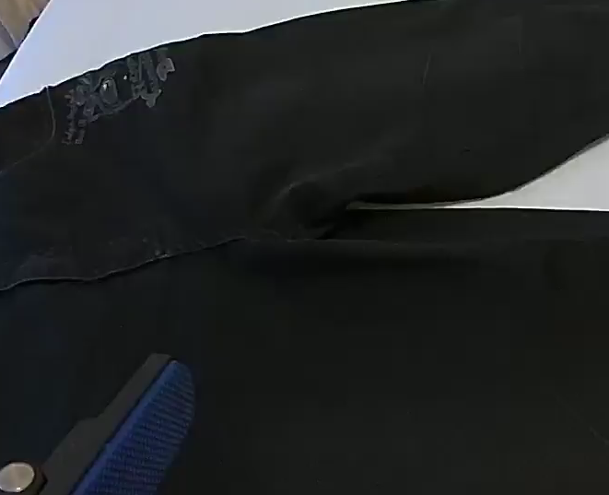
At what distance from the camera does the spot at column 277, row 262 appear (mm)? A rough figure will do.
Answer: The camera is 371 millimetres from the spot at column 277, row 262.
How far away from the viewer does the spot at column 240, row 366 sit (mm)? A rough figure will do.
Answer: 334 millimetres, roughly.
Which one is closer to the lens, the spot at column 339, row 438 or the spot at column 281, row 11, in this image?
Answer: The nearer one is the spot at column 339, row 438.
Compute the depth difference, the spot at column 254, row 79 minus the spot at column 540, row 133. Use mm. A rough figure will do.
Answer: 86 millimetres farther.
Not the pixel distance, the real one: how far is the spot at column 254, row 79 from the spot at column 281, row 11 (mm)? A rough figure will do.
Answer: Approximately 115 millimetres.
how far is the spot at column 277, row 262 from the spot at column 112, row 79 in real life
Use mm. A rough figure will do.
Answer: The distance is about 290 millimetres.
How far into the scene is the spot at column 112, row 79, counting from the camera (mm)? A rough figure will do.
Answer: I'd say 528 millimetres.
